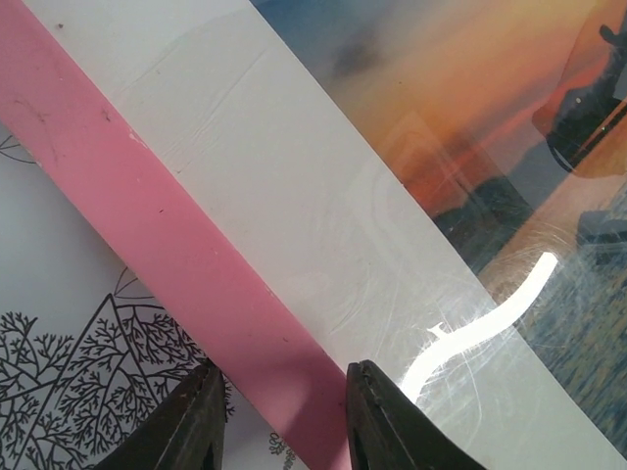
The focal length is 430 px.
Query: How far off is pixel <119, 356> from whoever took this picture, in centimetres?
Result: 10.1 centimetres.
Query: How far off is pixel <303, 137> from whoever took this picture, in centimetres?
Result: 12.1 centimetres.
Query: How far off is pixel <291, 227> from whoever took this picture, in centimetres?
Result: 11.7 centimetres.
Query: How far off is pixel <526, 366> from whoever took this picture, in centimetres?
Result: 13.4 centimetres.
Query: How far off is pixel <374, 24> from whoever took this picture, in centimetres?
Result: 13.1 centimetres.
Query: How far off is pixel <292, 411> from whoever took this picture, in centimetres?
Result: 9.4 centimetres.
